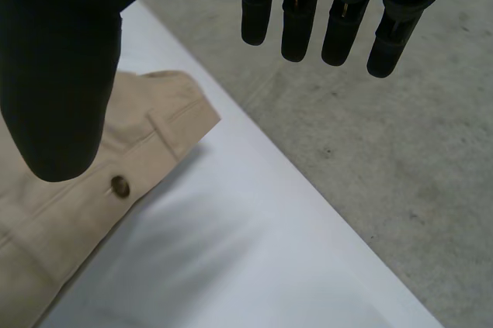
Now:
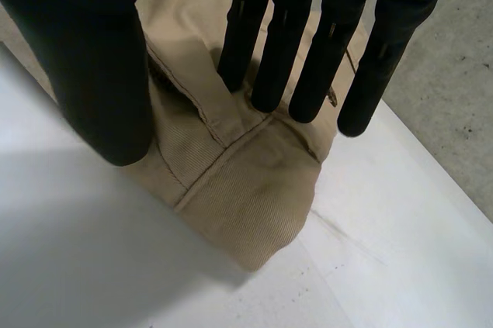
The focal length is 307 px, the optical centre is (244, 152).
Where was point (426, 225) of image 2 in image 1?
[287, 251]
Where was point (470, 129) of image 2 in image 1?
[328, 150]
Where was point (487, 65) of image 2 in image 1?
[335, 94]
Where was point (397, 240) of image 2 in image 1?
[255, 276]
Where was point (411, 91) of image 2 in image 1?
[280, 117]
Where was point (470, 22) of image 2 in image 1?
[317, 56]
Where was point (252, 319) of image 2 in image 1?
out of view
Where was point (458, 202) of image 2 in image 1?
[323, 218]
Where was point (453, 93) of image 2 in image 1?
[312, 118]
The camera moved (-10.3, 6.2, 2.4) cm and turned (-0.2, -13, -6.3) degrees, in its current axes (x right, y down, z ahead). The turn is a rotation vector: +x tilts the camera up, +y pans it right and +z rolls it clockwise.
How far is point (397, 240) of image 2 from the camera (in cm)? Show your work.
In image 1: (255, 276)
Lens distortion: small
Without the rotation = (255, 276) rotated by (0.2, 13, 6.3) degrees = (312, 283)
Disparity in x = 312 − 397 = -85 px
Pixels from centre = 312 − 244 = 68 px
Depth = (focal length × move right − pixels from centre × move ahead) / disparity = (307 × (-10.3) − 68 × 2.4) / (-85) = (-3162.1 − 163.2) / (-85) = -3325.3 / (-85) = 39.1 cm
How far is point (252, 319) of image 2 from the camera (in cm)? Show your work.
In image 1: out of view, so can't triangulate
Estimated depth ≈ 23.7 cm
